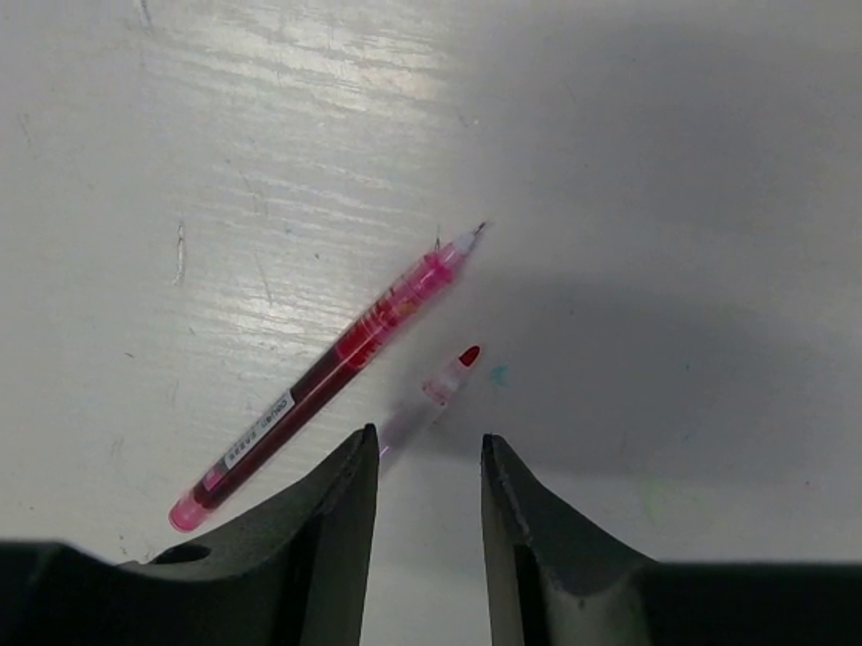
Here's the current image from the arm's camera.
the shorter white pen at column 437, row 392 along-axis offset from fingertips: 1.8 centimeters
